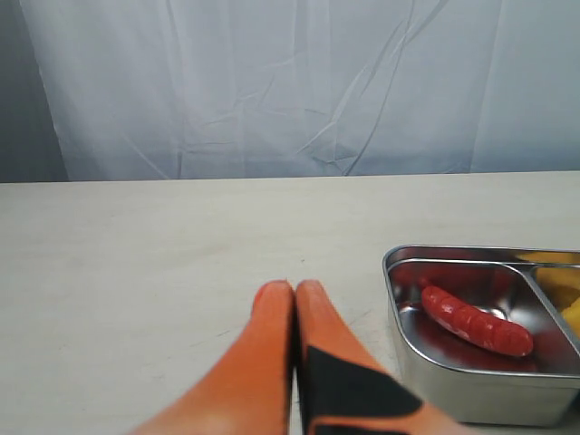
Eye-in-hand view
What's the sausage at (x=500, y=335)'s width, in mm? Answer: About 29 millimeters.
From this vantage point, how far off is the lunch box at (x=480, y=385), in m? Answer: About 0.297 meters.
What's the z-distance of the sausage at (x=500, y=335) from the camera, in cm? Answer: About 37.2 centimeters.
